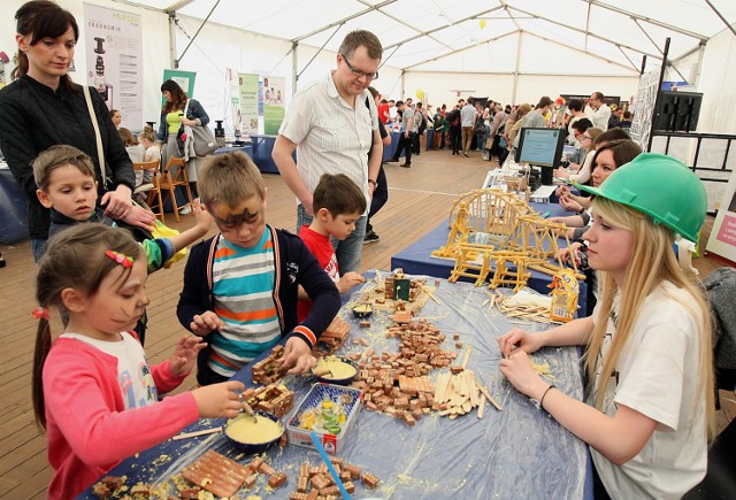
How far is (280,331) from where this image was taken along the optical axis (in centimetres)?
197

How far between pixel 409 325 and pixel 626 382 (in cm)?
95

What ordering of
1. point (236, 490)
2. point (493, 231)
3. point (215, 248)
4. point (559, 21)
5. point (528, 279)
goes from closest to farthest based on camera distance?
1. point (236, 490)
2. point (215, 248)
3. point (528, 279)
4. point (493, 231)
5. point (559, 21)

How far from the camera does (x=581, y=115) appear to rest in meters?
9.59

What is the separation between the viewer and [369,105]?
332 centimetres

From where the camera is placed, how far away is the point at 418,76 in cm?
2653

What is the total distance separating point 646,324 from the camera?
1.41 meters

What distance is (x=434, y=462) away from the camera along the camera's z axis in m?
1.30

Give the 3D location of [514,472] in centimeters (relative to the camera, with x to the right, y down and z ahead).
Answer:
(40, 61, 128)

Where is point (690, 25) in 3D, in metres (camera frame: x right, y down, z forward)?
(7.96, -5.53, 11.62)

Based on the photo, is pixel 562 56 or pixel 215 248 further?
pixel 562 56

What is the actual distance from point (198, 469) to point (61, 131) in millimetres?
1788

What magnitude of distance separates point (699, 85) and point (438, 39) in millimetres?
11726

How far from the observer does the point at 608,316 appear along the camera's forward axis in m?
1.77

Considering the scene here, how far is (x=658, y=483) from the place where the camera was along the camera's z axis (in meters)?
1.41

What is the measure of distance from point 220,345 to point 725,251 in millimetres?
6868

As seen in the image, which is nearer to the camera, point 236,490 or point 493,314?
point 236,490

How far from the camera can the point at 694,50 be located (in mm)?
12984

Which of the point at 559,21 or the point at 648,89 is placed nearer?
the point at 648,89

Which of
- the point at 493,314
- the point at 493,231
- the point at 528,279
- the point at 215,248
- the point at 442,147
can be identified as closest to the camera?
the point at 215,248

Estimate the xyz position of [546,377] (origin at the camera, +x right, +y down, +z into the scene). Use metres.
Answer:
(0.67, 0.48, 1.78)

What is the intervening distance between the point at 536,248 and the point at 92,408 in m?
2.65

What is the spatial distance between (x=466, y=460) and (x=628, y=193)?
942 mm
